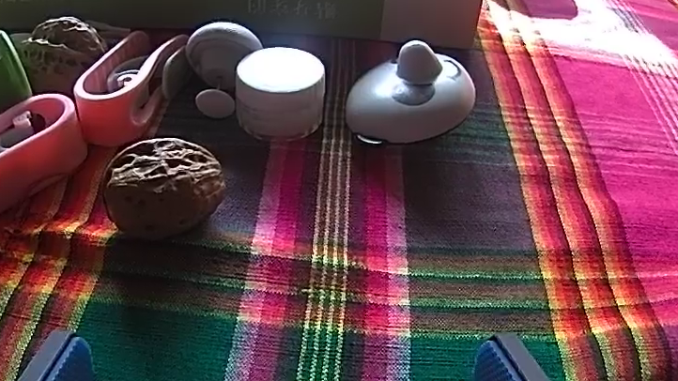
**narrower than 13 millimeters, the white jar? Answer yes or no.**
no

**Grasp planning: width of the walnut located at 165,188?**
29 millimeters

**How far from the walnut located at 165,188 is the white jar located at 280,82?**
53 millimeters

